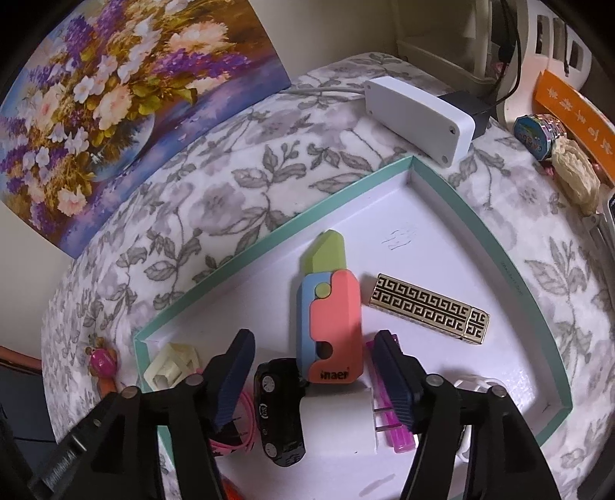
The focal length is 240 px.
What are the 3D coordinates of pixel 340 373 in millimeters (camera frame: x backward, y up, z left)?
(-127, -59, -17)

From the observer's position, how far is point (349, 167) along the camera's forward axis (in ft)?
0.65

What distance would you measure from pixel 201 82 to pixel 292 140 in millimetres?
184

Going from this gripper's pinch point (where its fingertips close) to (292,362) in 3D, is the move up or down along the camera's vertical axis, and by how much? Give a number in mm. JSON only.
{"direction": "down", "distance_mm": 20}

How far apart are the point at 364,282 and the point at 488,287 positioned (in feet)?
0.30

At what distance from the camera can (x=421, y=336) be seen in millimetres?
139

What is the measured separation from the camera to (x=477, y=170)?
164 millimetres

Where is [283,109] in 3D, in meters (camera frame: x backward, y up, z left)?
(-0.256, 0.212, 0.037)

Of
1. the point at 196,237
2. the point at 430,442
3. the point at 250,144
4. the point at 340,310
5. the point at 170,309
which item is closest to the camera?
the point at 430,442

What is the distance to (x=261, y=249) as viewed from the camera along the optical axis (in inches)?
6.53

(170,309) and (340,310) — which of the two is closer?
(340,310)

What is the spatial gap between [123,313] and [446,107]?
1.337 ft

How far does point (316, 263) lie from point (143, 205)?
30.0 cm

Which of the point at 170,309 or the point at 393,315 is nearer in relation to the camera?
the point at 393,315

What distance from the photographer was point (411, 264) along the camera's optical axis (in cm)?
15.5

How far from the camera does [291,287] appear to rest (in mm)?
174

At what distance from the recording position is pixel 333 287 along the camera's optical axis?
14.5 centimetres

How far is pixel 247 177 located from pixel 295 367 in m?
0.19

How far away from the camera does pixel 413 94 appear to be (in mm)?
151

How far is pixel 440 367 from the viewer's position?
128 millimetres

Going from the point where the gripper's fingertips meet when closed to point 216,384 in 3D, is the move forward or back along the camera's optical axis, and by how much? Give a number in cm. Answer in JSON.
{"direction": "back", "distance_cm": 5.7}

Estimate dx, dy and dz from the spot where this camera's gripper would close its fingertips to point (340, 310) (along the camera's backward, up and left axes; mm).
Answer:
(-10, 13, -16)

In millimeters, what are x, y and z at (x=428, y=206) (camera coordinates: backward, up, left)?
(-164, 50, -91)

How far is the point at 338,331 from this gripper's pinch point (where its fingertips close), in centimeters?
1.6

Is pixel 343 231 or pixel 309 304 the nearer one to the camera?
pixel 309 304

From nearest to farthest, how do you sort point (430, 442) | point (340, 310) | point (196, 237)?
point (430, 442) < point (340, 310) < point (196, 237)

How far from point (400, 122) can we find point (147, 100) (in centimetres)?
33.7
